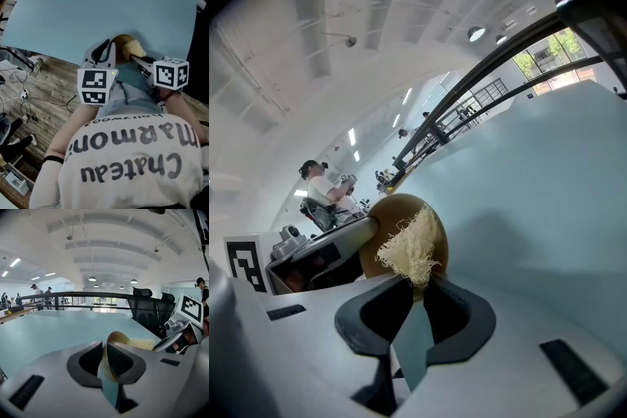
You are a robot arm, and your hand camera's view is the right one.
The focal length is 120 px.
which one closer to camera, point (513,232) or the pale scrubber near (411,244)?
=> the pale scrubber near (411,244)
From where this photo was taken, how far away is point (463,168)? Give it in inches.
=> approximately 13.5in
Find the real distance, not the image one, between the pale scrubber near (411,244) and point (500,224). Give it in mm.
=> approximately 118mm
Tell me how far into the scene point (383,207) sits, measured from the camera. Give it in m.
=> approximately 0.164m
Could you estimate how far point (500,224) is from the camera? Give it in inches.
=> approximately 5.5in
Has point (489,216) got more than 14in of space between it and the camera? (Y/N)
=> N
